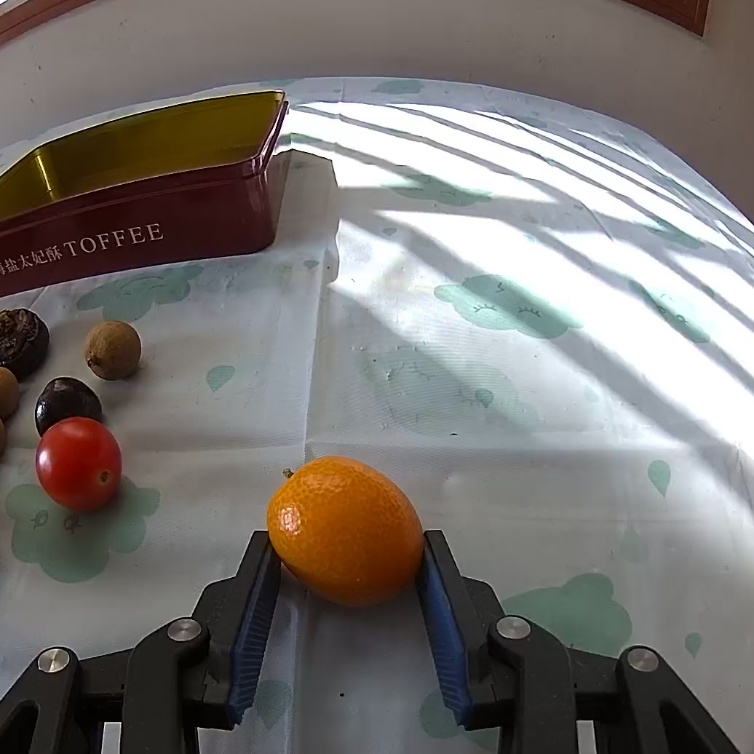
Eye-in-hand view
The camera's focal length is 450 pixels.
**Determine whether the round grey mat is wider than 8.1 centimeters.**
can't see any round grey mat

